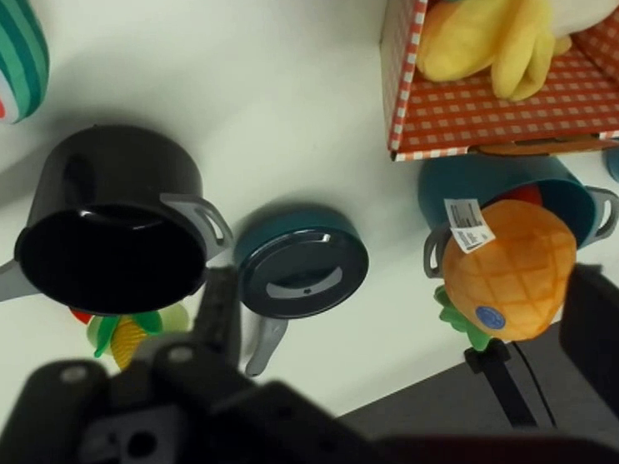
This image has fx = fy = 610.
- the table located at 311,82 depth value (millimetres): 423
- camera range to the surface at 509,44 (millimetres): 352
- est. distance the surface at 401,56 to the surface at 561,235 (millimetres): 157
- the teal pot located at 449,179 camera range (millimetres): 462
